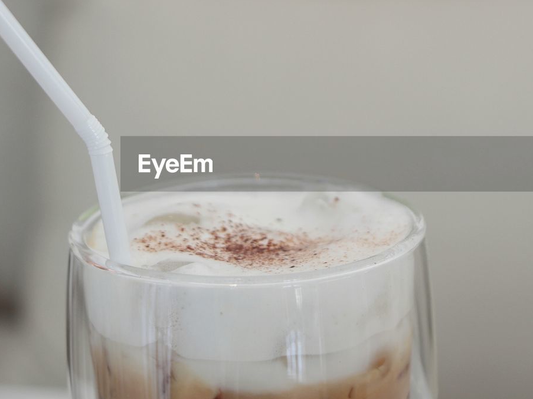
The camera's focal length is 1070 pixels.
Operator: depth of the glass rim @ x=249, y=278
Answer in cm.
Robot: 22.6 cm.
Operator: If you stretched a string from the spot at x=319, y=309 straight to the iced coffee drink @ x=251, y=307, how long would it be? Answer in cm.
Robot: 1.5 cm.
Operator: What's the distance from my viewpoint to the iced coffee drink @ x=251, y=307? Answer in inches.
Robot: 8.9 in.
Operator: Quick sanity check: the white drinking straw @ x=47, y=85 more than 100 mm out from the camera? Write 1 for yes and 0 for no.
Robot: 1
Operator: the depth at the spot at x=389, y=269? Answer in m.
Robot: 0.241 m.
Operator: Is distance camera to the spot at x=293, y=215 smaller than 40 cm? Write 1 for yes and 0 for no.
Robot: 1
